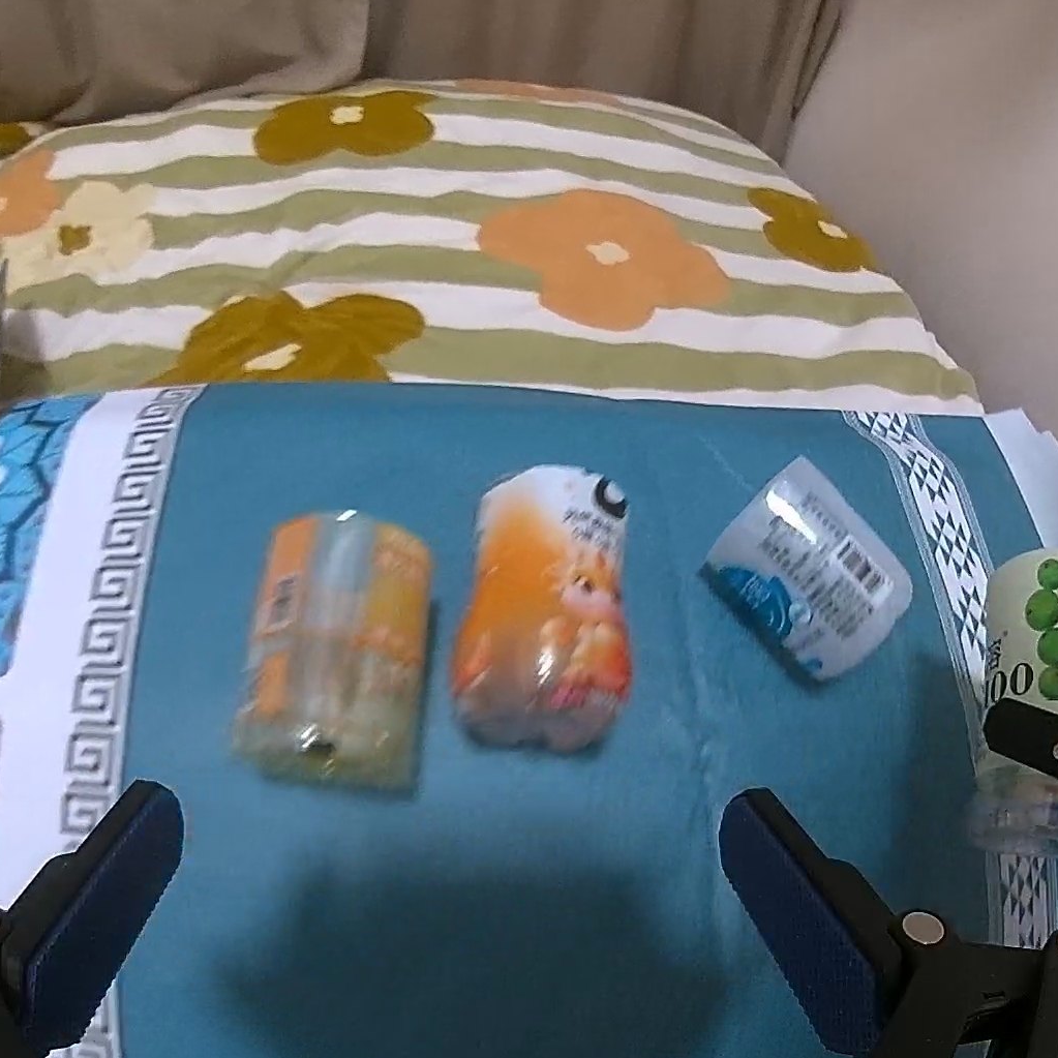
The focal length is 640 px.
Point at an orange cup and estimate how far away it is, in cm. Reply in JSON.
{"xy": [548, 636], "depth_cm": 19.0}
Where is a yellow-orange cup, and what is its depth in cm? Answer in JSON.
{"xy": [336, 667], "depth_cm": 18.4}
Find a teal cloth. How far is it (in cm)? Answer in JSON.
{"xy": [419, 1008], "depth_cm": 19.3}
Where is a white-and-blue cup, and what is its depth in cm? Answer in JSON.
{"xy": [807, 574], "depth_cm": 21.6}
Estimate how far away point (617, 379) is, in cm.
57.0
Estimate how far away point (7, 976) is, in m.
0.055
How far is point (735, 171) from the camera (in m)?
0.801
